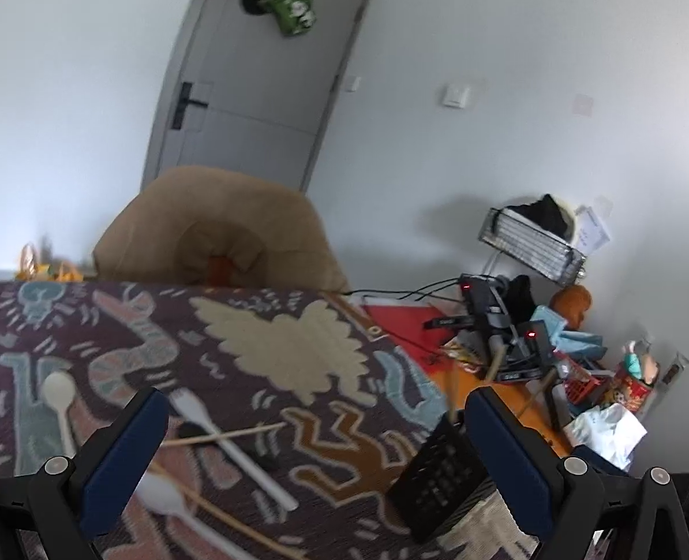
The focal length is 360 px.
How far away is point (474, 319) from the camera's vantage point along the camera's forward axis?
0.637 meters

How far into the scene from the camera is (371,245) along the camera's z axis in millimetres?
1439

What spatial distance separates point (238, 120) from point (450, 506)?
66.83 inches

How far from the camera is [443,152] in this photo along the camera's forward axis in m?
1.143

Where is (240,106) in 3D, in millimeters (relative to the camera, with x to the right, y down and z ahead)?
(-476, -827, 1494)

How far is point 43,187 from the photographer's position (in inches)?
44.72

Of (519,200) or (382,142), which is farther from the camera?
(382,142)

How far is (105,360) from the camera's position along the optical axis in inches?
13.23

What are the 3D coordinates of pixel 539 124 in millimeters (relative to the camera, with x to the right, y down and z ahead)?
(570, -443, 845)

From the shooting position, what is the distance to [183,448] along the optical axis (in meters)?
0.286

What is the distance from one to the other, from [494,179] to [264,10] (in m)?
1.276

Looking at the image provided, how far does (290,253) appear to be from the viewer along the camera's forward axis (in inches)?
30.26

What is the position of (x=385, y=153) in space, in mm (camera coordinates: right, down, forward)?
(173, -515, 1392)

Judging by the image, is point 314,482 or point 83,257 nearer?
point 314,482

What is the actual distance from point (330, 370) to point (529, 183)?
0.781 meters

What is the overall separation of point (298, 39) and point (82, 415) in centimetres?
177.0

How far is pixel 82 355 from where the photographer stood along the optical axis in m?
0.325

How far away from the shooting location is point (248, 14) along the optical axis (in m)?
1.260

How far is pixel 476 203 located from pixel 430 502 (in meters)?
0.938

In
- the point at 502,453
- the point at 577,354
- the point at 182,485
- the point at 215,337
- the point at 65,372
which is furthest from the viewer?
the point at 577,354

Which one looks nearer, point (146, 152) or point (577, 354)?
point (577, 354)

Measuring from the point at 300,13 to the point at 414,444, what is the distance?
1.712 m

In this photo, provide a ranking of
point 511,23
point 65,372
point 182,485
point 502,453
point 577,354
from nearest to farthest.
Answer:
point 502,453, point 182,485, point 65,372, point 577,354, point 511,23
